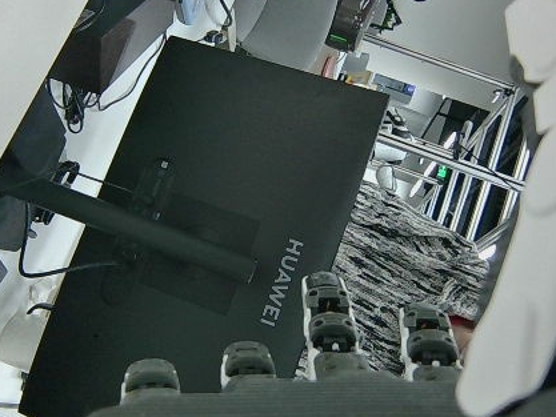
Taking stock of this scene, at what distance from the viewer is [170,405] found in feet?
0.395

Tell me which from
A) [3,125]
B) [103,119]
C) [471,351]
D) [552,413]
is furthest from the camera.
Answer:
[103,119]

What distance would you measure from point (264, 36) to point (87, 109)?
1437 millimetres

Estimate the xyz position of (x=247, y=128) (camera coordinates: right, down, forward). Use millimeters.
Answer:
(-38, -100, 772)

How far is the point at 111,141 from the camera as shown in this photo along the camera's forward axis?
98.0 centimetres

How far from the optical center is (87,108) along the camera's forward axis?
2.880 ft

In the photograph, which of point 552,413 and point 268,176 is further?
point 268,176

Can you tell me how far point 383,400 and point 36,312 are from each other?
2.945 ft

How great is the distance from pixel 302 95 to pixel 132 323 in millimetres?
348

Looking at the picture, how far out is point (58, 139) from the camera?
761mm

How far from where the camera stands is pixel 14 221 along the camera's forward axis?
763mm

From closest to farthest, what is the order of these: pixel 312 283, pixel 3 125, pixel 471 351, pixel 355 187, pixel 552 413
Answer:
pixel 552 413, pixel 471 351, pixel 312 283, pixel 3 125, pixel 355 187

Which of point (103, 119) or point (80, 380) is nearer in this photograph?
point (80, 380)

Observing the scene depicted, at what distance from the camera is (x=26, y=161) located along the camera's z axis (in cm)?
70.3

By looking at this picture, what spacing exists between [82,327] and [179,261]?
0.479ft

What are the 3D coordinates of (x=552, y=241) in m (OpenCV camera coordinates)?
(0.045, 0.005, 0.101)

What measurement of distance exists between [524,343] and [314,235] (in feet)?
2.082

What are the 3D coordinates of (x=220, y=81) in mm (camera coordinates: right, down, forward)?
(-73, -162, 792)

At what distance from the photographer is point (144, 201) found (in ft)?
2.457

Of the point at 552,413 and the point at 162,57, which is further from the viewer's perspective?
the point at 162,57

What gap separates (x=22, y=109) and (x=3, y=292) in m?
0.345

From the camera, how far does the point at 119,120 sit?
986 mm

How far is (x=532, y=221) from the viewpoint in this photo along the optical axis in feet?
0.347
